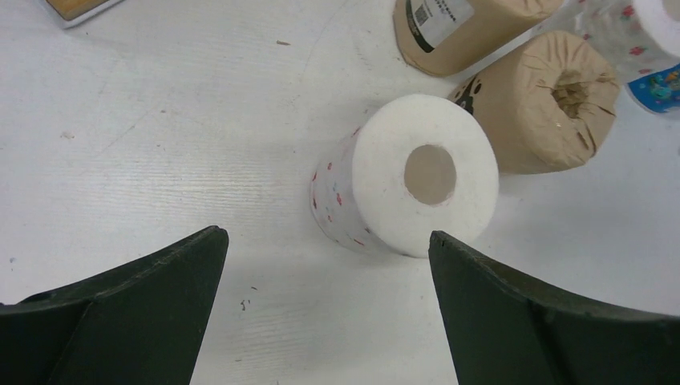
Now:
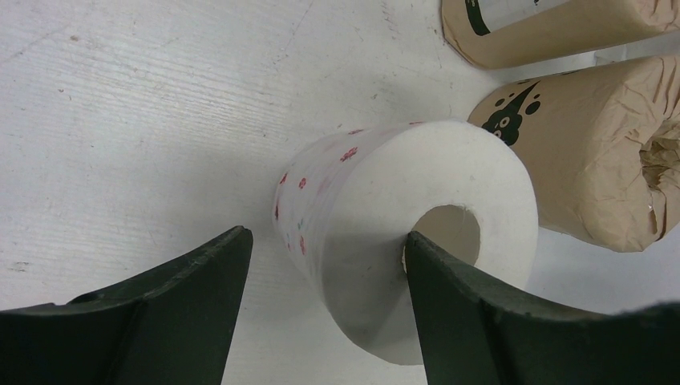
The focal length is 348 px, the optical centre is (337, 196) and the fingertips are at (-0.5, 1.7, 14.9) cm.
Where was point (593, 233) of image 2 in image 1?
[540, 155]
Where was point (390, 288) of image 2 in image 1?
[402, 202]
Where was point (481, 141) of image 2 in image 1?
[436, 102]
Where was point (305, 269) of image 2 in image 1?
[344, 215]
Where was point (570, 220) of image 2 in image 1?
[522, 152]
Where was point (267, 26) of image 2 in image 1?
[282, 80]
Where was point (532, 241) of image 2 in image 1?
[492, 162]
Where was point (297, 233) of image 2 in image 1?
[333, 195]
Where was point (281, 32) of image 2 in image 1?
[291, 81]
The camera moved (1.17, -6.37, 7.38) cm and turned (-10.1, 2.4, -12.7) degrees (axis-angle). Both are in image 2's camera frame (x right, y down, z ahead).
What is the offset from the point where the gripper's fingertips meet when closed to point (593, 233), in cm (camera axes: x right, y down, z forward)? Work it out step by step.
Same point in image 1: (540, 155)
Lens distortion: small
With the camera's turn undone = (540, 155) rotated by (10.1, -2.4, 12.7) degrees = (537, 138)
Shift in y = 138 - 233 = -95 px
Pixels from centre = 138 - 196 = -58 px
Depth = (focal length * move down - pixels from centre * move ahead) / shift = (348 * (-6.37) - (-58) * 7.38) / (-95) = (-2216.76 - (-428.04)) / (-95) = -1788.72 / (-95) = 18.8 cm
Right of the camera ≈ 14.0 cm
Down from the camera ≈ 2.0 cm
From the fingertips = (right, down, depth) - fingertips = (14.0, 2.0, 18.8) - (-0.5, 1.7, 14.9) = (14.5, 0.3, 3.9) cm
Between the fingers? no
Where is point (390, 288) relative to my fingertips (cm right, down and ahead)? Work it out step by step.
Same point in image 1: (402, 202)
Lens distortion: small
With the camera's turn undone = (402, 202) rotated by (10.1, -2.4, 12.7) degrees = (392, 154)
Shift in y = 154 - 288 = -134 px
Pixels from centre = 154 - 196 = -42 px
Depth = (focal length * move down - pixels from centre * move ahead) / shift = (348 * (-6.37) - (-42) * 7.38) / (-134) = (-2216.76 - (-309.96)) / (-134) = -1906.8 / (-134) = 14.2 cm
Right of the camera = (x - centre x) * depth / focal length = (390 - 337) * 14.2 / 348 = 2.2 cm
Down from the camera = (y - centre y) * depth / focal length = (288 - 196) * 14.2 / 348 = 3.8 cm
From the fingertips = (right, down, depth) - fingertips = (2.2, 3.8, 14.2) - (-0.5, 1.7, 14.9) = (2.7, 2.1, -0.7) cm
Between the fingers? maybe
